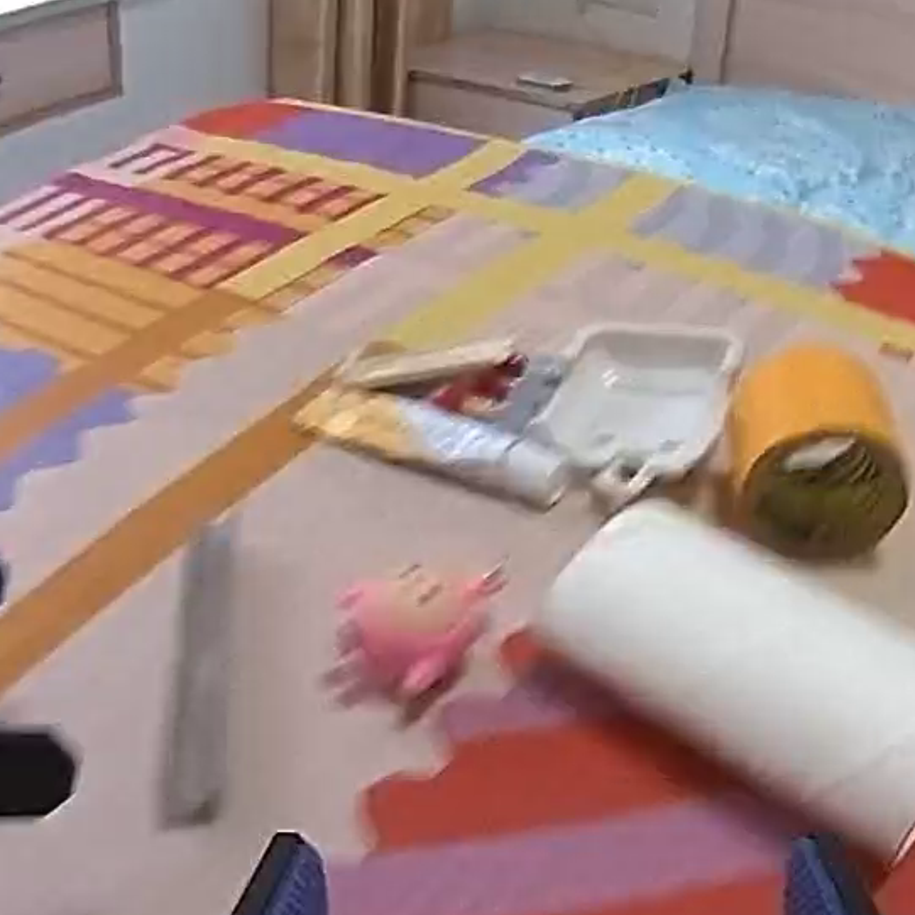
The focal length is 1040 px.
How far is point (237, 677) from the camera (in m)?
0.251
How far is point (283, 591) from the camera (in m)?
0.274
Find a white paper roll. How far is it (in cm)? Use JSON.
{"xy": [824, 701], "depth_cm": 21.2}
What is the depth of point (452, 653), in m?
0.243
